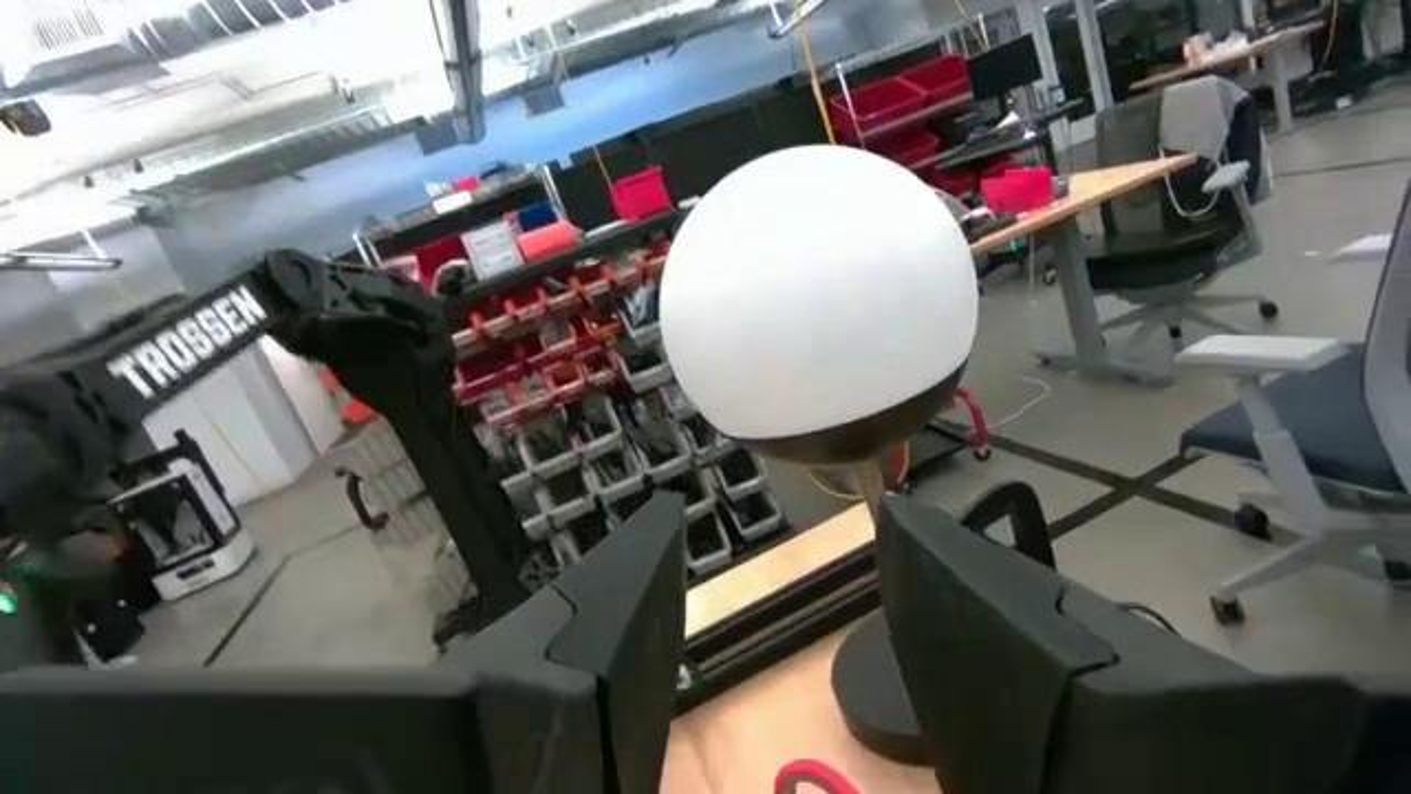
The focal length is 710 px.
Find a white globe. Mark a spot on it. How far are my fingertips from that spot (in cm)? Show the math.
Where the fingertips would meet: pixel (777, 521), depth ≈ 10.9 cm
White globe: pixel (821, 296), depth ≈ 38.4 cm
Ahead = object depth − fingertip depth = 38.4 − 10.9 = 27.5 cm
Right of the fingertips ≈ 5.0 cm
Down from the fingertips ≈ -7.4 cm
Total distance = √(ahead² + right² + down²) = √(27.5² + 5.0² + (-7.4)²) = 28.9 cm
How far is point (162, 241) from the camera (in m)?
4.812
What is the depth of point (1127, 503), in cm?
205.1
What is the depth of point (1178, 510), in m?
1.937
